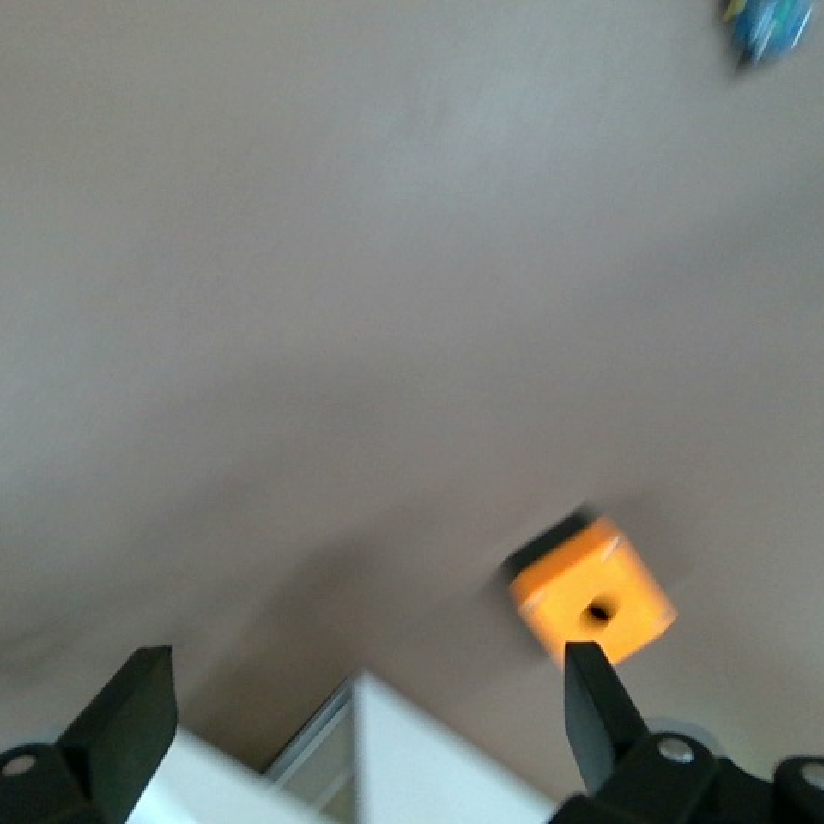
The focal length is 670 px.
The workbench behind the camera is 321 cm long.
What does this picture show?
A blurry view past two black gripper fingers of a plain greyish surface, with an orange and black block, a white angular object at the bottom and part of a blue object in the top right corner.
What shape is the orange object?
Roughly a cube
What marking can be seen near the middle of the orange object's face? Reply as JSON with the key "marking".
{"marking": "a dark round hole"}
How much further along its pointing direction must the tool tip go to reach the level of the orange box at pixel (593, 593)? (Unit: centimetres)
Roughly 25.9cm
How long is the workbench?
The workbench is 321 cm long.
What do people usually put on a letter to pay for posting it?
A postage stamp
